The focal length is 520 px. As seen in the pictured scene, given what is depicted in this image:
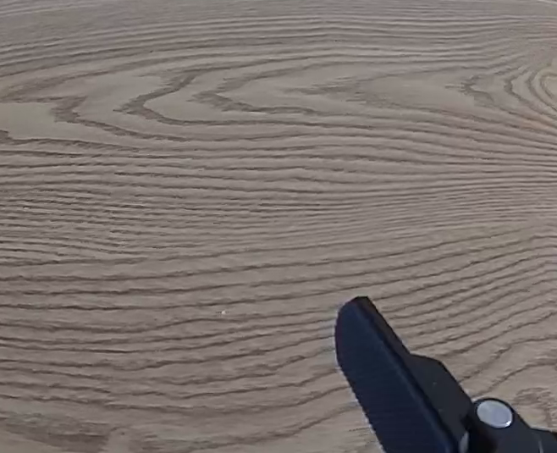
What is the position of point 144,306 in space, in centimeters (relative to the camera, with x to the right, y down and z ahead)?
(-4.9, 3.0, 18.8)

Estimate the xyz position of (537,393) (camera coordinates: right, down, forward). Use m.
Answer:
(0.108, 0.068, 0.184)

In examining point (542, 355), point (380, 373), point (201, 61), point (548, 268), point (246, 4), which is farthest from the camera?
point (246, 4)

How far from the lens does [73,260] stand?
0.195 meters

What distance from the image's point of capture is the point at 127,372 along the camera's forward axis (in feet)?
0.571

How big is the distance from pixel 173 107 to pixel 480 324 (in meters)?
0.171

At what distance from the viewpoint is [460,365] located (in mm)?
188

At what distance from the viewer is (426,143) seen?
245 mm

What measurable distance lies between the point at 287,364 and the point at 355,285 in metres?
0.042

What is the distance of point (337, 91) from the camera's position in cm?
25.8

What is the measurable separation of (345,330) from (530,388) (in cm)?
12.3

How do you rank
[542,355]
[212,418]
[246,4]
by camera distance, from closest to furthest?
[212,418] → [542,355] → [246,4]

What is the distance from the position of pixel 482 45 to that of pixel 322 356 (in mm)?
219

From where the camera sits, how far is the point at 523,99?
270mm

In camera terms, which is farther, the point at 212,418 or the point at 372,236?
the point at 372,236

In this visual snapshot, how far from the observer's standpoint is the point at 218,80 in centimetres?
25.4

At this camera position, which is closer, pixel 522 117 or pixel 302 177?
pixel 302 177

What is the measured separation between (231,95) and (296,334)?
0.124 m

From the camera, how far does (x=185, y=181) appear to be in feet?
0.722

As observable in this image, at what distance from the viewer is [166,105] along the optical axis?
24.3 centimetres

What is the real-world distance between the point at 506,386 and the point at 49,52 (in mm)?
282

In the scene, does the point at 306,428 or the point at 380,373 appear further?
the point at 306,428

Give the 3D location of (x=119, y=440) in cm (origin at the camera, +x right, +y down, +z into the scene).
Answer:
(-5.0, 7.5, 16.1)
